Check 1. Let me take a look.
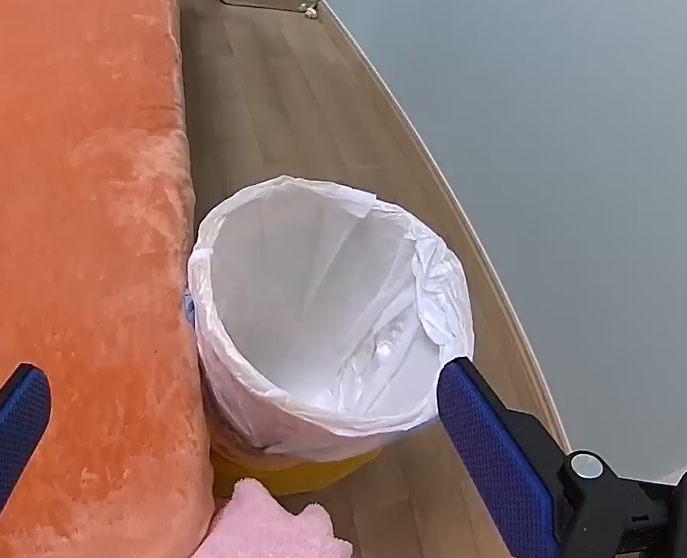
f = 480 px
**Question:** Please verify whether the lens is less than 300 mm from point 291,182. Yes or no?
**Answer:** no

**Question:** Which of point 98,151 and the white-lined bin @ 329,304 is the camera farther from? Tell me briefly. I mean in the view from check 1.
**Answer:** It would be the white-lined bin @ 329,304.

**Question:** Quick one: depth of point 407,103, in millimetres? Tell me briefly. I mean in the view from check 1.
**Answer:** Approximately 1465 mm.

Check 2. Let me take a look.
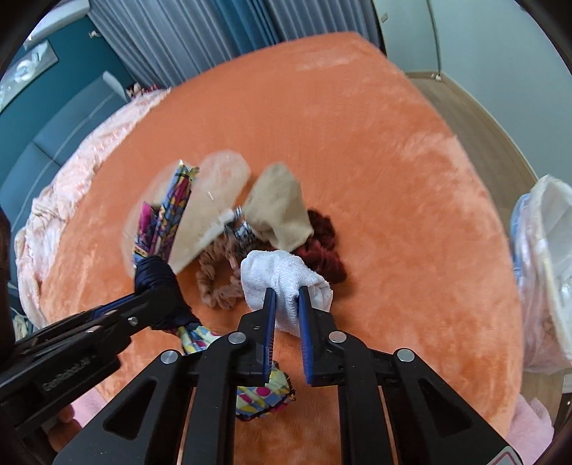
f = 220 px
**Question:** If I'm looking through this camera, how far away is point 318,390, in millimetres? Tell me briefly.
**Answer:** Somewhere near 144 mm.

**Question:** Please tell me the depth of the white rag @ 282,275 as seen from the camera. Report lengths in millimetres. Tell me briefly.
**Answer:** Somewhere near 122 mm.

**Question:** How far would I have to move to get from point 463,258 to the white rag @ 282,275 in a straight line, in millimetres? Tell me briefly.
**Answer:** Around 168 mm, point to point.

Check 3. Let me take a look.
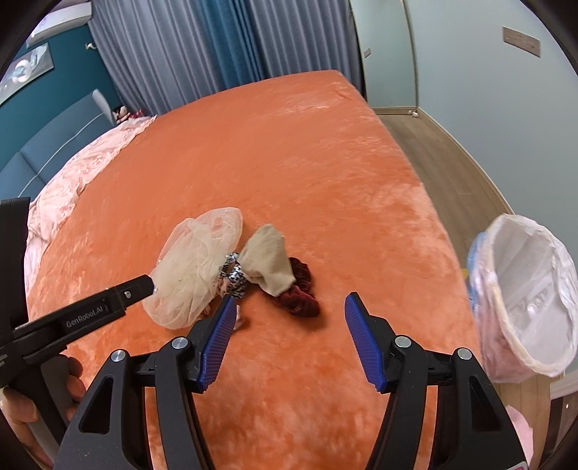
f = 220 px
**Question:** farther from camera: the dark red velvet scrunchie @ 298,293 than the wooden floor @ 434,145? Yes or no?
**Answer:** no

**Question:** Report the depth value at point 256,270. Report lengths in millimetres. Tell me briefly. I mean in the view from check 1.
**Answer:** It's about 506 mm away.

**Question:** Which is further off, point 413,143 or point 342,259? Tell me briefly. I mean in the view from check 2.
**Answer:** Point 413,143 sits farther back.

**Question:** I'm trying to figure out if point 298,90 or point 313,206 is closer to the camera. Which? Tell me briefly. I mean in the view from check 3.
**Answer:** Point 313,206 is closest.

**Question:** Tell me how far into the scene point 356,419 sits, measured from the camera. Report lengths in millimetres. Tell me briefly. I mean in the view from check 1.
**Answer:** Its depth is about 321 mm.

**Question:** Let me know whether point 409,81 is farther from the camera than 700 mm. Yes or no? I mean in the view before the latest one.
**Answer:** no

